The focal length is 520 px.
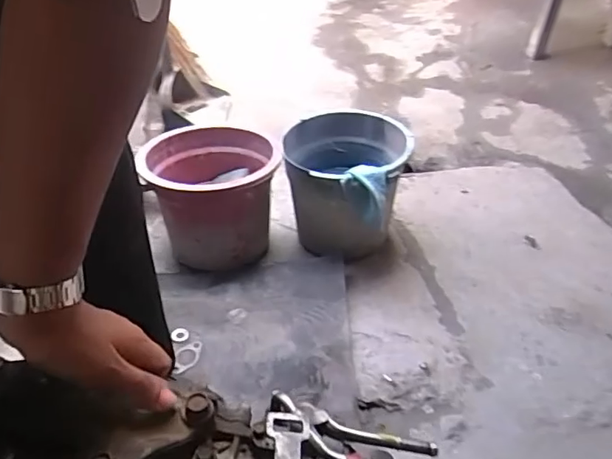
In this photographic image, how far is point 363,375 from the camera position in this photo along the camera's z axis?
85.7 cm

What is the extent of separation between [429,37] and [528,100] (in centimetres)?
50.8

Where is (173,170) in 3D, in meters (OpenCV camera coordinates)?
(-0.293, -0.132, 1.174)

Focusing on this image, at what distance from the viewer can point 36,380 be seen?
423 millimetres

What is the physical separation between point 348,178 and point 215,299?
0.351m

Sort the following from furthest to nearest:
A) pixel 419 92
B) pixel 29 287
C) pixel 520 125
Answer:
pixel 419 92 → pixel 520 125 → pixel 29 287

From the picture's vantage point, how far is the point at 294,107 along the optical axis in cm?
202.0

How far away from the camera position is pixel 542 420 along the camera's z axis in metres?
0.813

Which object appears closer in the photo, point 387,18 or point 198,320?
point 198,320

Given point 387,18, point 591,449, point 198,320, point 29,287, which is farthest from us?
point 387,18

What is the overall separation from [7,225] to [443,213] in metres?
1.028

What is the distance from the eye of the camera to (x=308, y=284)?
100.8 centimetres

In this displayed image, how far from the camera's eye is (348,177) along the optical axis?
2.990 feet

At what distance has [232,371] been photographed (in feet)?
2.906

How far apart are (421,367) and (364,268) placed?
0.277 m

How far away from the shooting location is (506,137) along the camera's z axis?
156.7 centimetres

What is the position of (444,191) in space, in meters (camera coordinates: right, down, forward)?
(0.349, -0.096, 1.309)

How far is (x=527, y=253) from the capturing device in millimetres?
1094

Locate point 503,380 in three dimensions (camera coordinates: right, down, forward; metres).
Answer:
(0.343, 0.261, 0.898)

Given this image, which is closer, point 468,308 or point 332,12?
point 468,308

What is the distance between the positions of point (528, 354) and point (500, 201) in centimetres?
44.5

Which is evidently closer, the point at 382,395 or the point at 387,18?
the point at 382,395

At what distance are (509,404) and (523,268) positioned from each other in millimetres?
301
